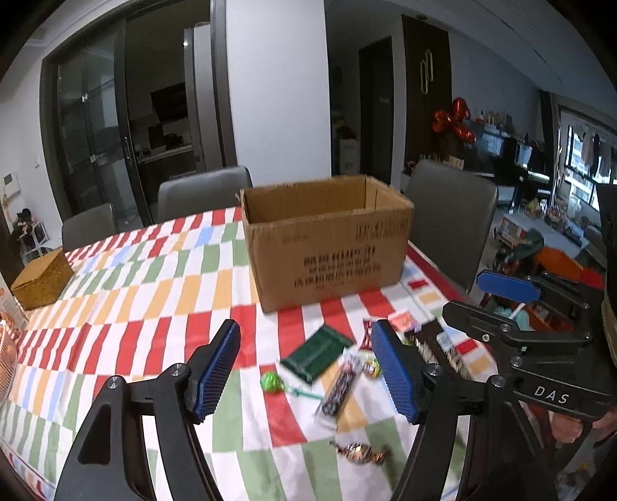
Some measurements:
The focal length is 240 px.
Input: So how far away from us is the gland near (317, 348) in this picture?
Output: Gland not found
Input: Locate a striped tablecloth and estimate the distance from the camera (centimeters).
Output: (162, 278), 42.6 cm
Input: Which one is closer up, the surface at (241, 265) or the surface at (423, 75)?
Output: The surface at (241, 265)
